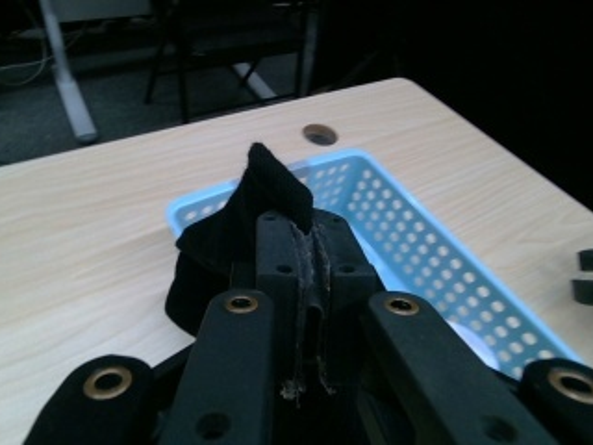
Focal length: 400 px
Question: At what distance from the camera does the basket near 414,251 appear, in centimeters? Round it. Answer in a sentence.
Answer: The camera sees the basket near 414,251 at a depth of 39cm.

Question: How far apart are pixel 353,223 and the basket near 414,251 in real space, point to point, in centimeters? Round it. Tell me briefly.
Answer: Straight-line distance, pixel 353,223 to the basket near 414,251: 8cm.

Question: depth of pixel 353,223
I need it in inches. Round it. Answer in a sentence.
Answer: The distance between the lens and pixel 353,223 is 18in.

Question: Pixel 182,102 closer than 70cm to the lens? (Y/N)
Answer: N

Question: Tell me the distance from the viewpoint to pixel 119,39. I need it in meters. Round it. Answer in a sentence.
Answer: Pixel 119,39 has a depth from the camera of 1.87m.

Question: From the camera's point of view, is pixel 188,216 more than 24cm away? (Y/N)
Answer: Y

